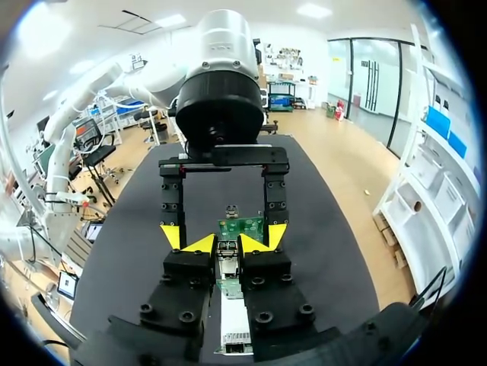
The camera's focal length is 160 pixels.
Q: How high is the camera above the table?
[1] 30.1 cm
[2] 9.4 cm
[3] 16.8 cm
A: 1
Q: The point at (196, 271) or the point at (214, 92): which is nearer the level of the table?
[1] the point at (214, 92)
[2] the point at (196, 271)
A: 2
